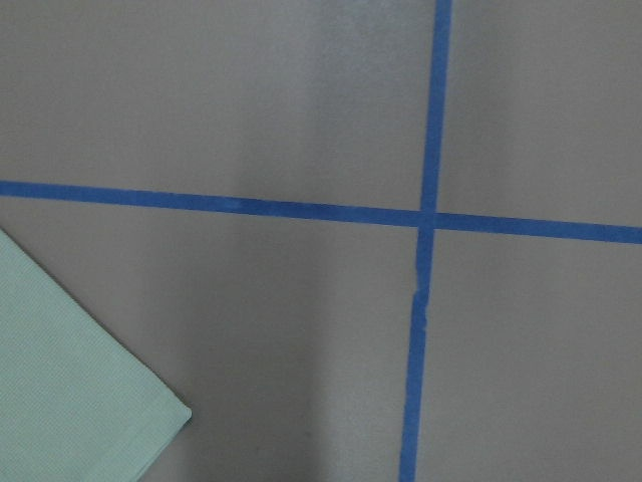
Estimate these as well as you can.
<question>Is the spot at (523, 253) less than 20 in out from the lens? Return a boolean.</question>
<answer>true</answer>
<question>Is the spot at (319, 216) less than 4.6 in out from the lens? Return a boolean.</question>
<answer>false</answer>
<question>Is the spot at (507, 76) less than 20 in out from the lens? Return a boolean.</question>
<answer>true</answer>
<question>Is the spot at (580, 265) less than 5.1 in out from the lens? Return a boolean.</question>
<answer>false</answer>
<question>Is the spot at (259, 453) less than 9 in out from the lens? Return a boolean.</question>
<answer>false</answer>
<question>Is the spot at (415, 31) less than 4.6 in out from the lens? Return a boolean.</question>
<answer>false</answer>
